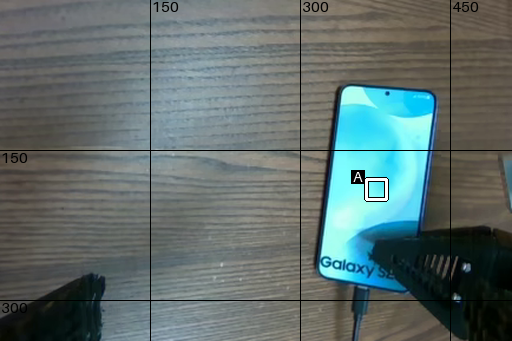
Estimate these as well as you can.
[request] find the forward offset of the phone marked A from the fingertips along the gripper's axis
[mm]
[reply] Approximately 202 mm
